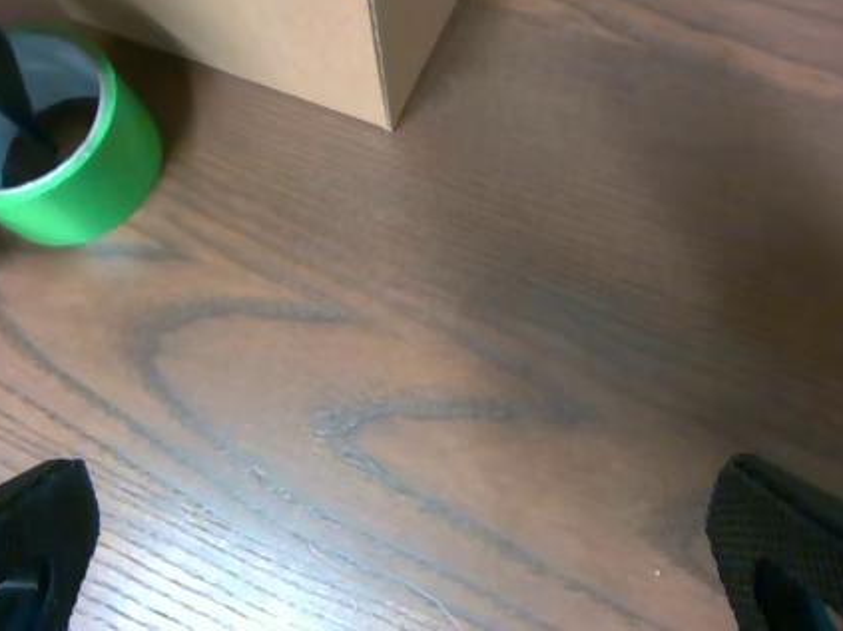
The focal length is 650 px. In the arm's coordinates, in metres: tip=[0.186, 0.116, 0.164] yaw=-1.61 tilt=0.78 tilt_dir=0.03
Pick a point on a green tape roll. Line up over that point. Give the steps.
Green tape roll: pixel (82, 200)
Spot straight below the gripper: (428, 504)
Error right in the picture ≈ -0.149 m
Error up in the picture ≈ 0.121 m
Picture right, in the arm's axes = (cos(yaw), sin(yaw)) = (cos(-1.61), sin(-1.61)) = (-0.039, -0.999)
Picture up, in the arm's axes = (-sin(yaw), cos(yaw)) = (0.999, -0.039)
Move = error right × picture right + error up × picture up = -0.149 × (-0.039, -0.999) + 0.121 × (0.999, -0.039) = (0.127, 0.144) m
New position = tip + move = (0.186, 0.116) + (0.127, 0.144) = (0.313, 0.260) m
Distance to move = √(0.127² + 0.144²) = 0.192 m
Lined up before the move (within 0.02 m)? 0.192 ≥ 0.02, so no
